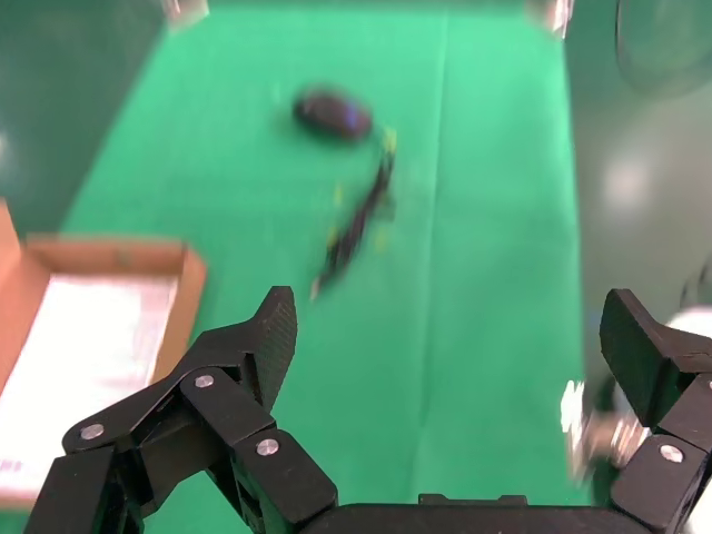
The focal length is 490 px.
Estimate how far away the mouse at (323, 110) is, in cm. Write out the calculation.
Physical size ~ 10.0 cm
Edge pixels: (295, 103), (371, 124)
Size in the image = sqrt((371 - 295)**2 + (124 - 103)**2) = 79 px
Depth = focal length * physical size / size in the image = 490 * 10.0 / 79 = 62.0 cm
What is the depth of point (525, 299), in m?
0.500
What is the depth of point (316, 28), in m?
0.716
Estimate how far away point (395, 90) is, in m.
0.649
